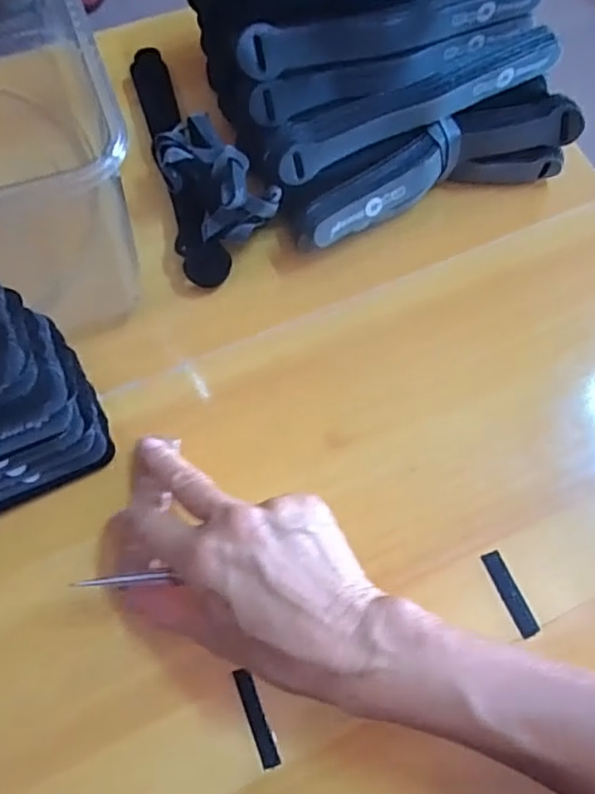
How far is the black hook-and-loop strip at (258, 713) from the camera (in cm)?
31.3
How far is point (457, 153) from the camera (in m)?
0.393
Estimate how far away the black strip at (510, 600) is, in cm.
34.3
